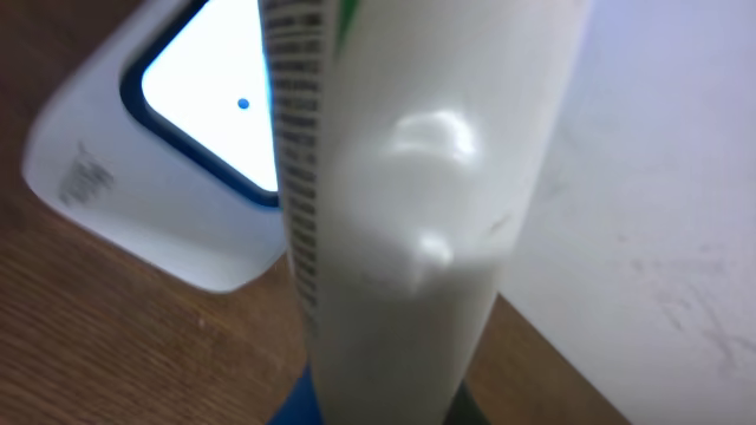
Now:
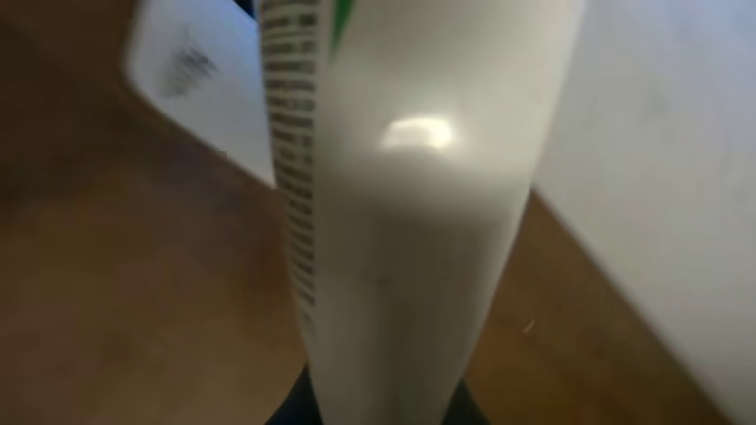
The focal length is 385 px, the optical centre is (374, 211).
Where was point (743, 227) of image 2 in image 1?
[643, 282]
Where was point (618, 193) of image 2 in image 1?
[536, 255]
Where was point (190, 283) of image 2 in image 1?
[89, 398]
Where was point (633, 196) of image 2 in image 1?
[550, 258]
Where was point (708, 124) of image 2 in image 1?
[598, 197]
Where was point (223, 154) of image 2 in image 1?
[133, 252]
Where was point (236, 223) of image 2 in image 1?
[147, 324]
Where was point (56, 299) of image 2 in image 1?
out of view
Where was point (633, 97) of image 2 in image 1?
[535, 174]
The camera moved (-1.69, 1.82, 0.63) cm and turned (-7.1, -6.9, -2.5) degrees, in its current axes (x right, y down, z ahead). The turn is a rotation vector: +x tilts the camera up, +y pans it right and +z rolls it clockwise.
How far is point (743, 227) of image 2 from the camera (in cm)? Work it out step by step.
Same point in image 1: (643, 282)
Lens distortion: small
Without the rotation = (643, 282) rotated by (7.1, 6.9, 2.5) degrees = (710, 252)
Shift in x = 710 − 743 = -33 px
Pixels from centre = 710 − 374 = 336 px
Depth = (focal length × move right − pixels from centre × move ahead) / shift = (385 × (-1.69) − 336 × 0.63) / (-33) = (-650.65 − 211.68) / (-33) = -862.33 / (-33) = 26.1 cm
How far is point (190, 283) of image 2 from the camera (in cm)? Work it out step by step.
Same point in image 1: (89, 398)
Lens distortion: small
Without the rotation = (89, 398) rotated by (7.1, 6.9, 2.5) degrees = (160, 321)
Shift in y = 321 − 283 = 38 px
Pixels from centre = 321 − 211 = 110 px
Depth = (focal length × move down − pixels from centre × move ahead) / shift = (385 × 1.82 − 110 × 0.63) / 38 = (700.7 − 69.3) / 38 = 631.4 / 38 = 16.6 cm
